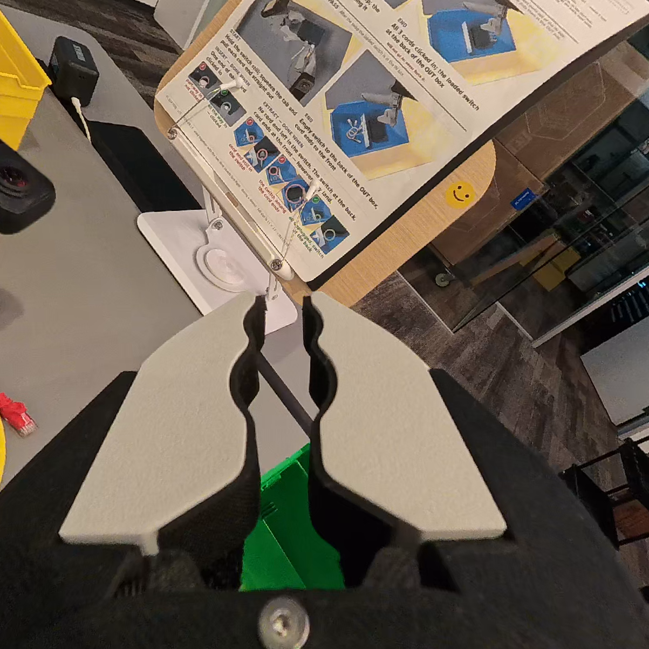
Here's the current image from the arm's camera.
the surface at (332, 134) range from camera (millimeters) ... 435
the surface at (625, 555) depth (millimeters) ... 2492
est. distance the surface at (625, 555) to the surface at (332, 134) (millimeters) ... 2969
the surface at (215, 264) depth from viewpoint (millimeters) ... 582
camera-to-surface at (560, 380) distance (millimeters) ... 3691
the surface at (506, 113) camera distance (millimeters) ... 401
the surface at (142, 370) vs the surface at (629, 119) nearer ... surface at (142, 370)
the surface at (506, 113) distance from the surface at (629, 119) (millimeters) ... 6083
